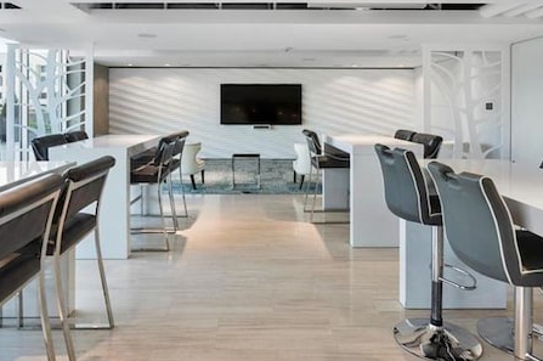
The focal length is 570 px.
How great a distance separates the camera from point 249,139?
1357 cm

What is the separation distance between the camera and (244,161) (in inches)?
519

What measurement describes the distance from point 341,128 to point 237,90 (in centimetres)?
259

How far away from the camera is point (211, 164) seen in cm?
1262

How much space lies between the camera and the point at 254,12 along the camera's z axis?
615cm

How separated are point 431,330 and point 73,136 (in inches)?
166

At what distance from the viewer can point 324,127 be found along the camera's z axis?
13.5m

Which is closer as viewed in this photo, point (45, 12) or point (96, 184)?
point (96, 184)

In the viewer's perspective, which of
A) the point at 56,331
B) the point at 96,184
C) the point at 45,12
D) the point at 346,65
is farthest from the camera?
the point at 346,65

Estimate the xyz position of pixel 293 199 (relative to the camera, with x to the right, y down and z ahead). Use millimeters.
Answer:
(312, 281, 8165)

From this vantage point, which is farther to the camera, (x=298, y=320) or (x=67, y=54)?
(x=67, y=54)

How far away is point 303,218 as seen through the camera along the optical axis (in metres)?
6.68

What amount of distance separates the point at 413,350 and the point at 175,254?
257 cm

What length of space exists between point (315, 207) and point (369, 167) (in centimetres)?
234

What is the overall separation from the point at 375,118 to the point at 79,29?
8.15m

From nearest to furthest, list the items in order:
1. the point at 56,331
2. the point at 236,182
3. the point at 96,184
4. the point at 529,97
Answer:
the point at 96,184 < the point at 56,331 < the point at 529,97 < the point at 236,182

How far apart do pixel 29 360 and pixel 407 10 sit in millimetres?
5210

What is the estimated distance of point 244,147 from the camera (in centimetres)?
1356

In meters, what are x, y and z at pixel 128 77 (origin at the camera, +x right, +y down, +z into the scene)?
(-3.30, -2.37, 13.15)

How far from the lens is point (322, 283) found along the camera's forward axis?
13.0 feet

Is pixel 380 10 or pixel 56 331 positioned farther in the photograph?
pixel 380 10

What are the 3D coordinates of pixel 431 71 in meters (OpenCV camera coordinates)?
(2.13, -1.45, 7.72)

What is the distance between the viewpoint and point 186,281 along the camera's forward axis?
399cm
